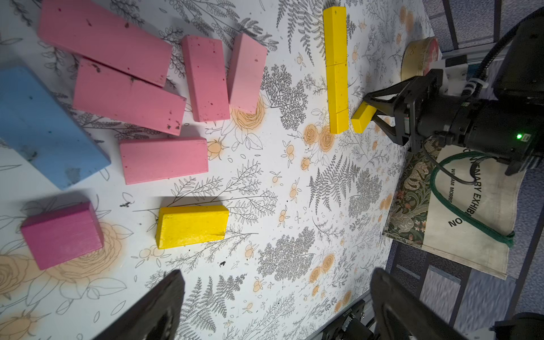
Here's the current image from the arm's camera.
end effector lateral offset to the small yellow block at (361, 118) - right: 0.149 metres
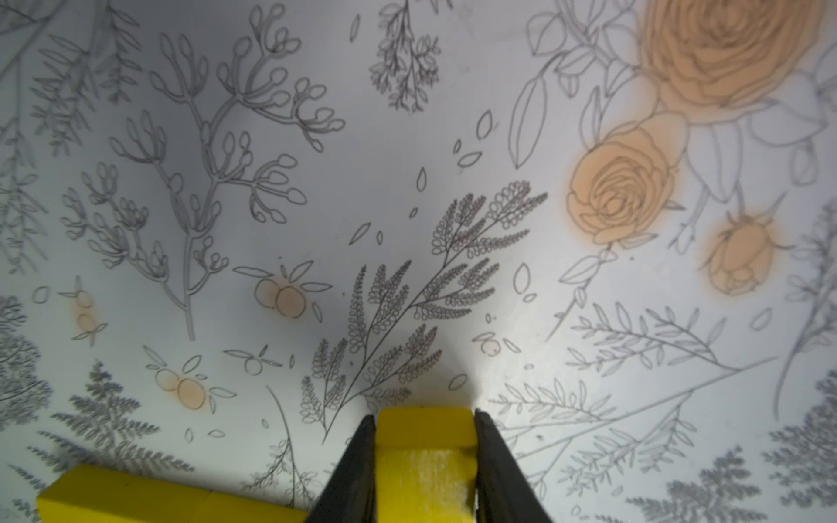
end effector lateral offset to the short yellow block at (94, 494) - left: 0.136 metres
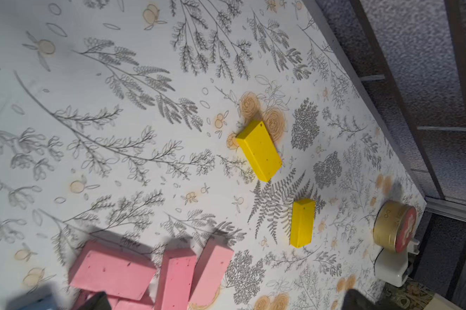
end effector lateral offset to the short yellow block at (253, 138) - right: 0.032 metres
